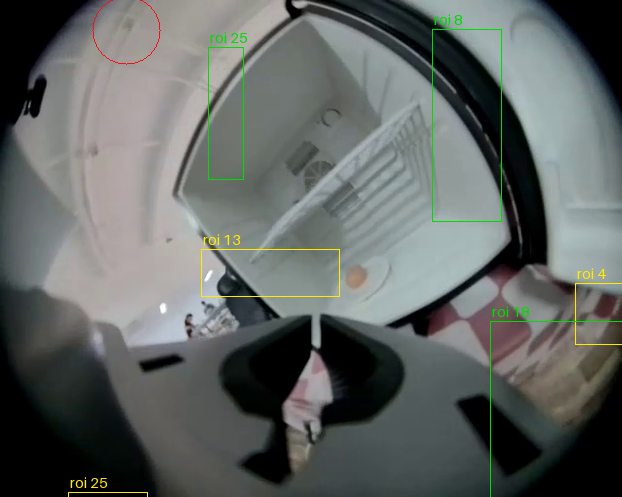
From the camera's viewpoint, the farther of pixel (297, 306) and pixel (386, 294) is pixel (297, 306).
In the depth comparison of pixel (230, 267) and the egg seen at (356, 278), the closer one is pixel (230, 267).
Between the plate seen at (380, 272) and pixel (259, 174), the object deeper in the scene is pixel (259, 174).
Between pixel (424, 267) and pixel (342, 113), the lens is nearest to pixel (424, 267).
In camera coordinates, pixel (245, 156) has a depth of 10.3 inches.
